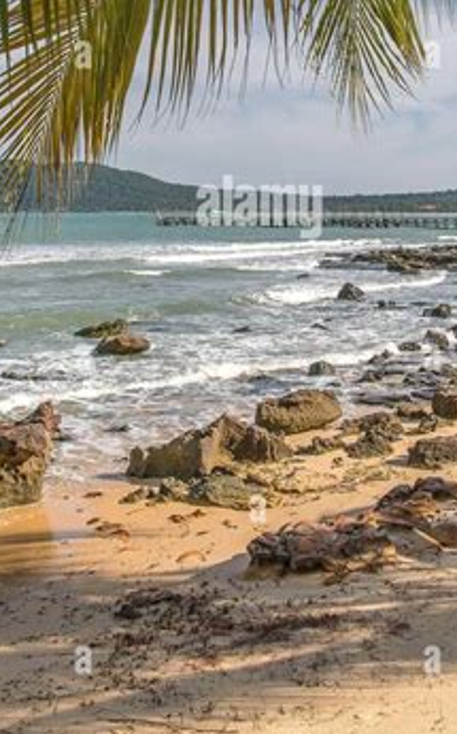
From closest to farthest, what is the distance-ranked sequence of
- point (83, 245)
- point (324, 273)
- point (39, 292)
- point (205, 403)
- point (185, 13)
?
point (185, 13), point (205, 403), point (39, 292), point (324, 273), point (83, 245)

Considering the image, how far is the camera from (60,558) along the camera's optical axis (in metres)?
7.45

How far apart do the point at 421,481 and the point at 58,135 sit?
584 centimetres

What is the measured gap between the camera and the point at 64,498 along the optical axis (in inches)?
361

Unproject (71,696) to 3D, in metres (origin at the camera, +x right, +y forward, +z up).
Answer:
(-0.80, 4.71, -1.66)

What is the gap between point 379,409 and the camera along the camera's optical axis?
1298 cm

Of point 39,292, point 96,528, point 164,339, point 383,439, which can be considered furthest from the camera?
point 39,292

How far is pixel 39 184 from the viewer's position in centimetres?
265

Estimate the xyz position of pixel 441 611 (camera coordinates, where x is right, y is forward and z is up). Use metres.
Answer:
(1.19, 5.02, -1.35)

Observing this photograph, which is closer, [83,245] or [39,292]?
[39,292]

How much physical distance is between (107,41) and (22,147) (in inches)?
19.3

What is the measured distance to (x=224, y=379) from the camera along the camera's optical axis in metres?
16.0

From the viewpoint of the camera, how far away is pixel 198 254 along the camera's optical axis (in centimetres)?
5621

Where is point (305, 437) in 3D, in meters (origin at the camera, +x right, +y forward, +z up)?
(0.98, 11.24, -0.86)

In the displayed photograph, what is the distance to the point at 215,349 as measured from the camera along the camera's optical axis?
1948cm

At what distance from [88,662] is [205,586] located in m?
1.27

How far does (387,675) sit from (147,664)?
4.39 ft

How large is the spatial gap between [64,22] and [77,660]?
3.88 m

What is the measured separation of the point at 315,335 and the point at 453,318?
566 cm

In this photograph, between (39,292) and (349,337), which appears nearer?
(349,337)

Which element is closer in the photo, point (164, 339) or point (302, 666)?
point (302, 666)

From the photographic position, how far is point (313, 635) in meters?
5.03

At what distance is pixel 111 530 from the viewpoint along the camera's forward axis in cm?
800
